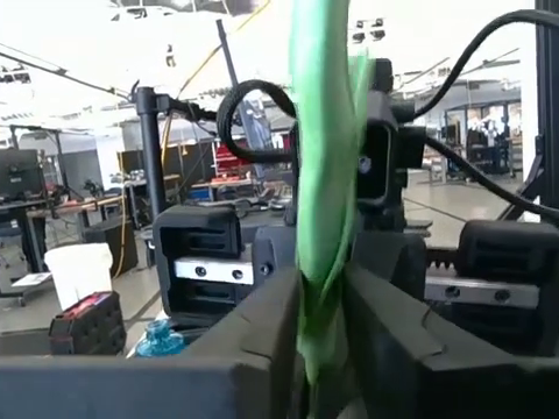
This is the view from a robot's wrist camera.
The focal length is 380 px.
Q1. Pixel (436, 285) closer than pixel (490, 127)?
A1. yes

Q2. Is pixel (384, 265) nearer to the point the photo was taken from than pixel (426, 32)?
A2. yes

Q3. Say whether pixel (52, 285) sits closer to the lens than pixel (21, 96) does.
A3. yes

Q4. How far is pixel (103, 158) from me, looking through this camera in feet? Tell me briefly.
A4. About 16.3 ft from the camera.

